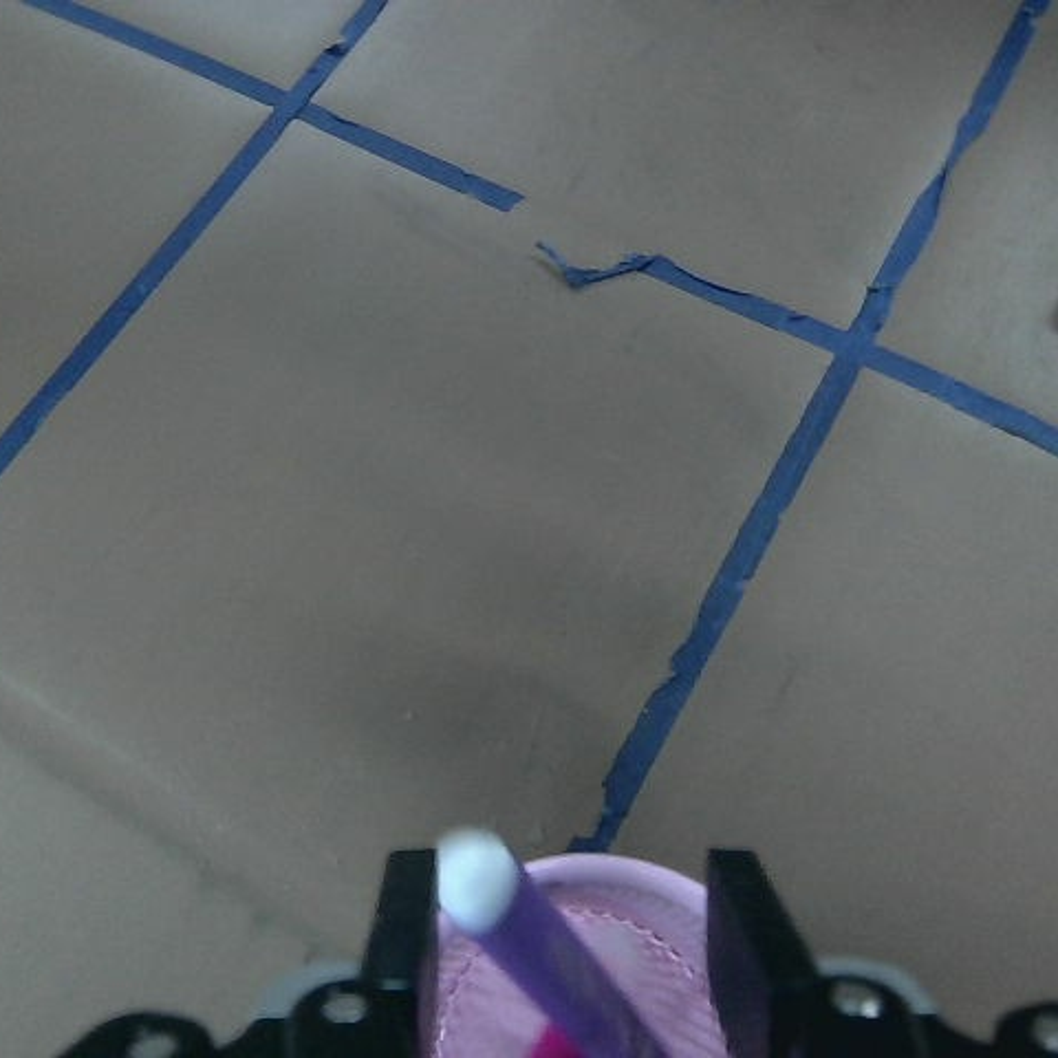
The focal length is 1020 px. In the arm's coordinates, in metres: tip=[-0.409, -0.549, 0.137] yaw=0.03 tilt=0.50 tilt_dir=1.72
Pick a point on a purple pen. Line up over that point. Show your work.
Purple pen: pixel (488, 893)
Going straight down, the gripper lands at: (580, 912)
Offset right in the image: about -0.016 m
Offset up in the image: about 0.002 m
Image right, in the arm's axes = (cos(yaw), sin(yaw)) = (cos(0.03), sin(0.03)) = (1.000, 0.030)
Image up, in the arm's axes = (-sin(yaw), cos(yaw)) = (-0.030, 1.000)
Move = offset right * image right + offset up * image up = -0.016 * (1.000, 0.030) + 0.002 * (-0.030, 1.000) = (-0.016, 0.002) m
New position = tip + move = (-0.409, -0.549) + (-0.016, 0.002) = (-0.425, -0.547) m
Length of the move = sqrt((-0.016)^2 + 0.002^2) = 0.016 m
Lined up before moving (within 0.02 m)? 0.016 < 0.02, so yes
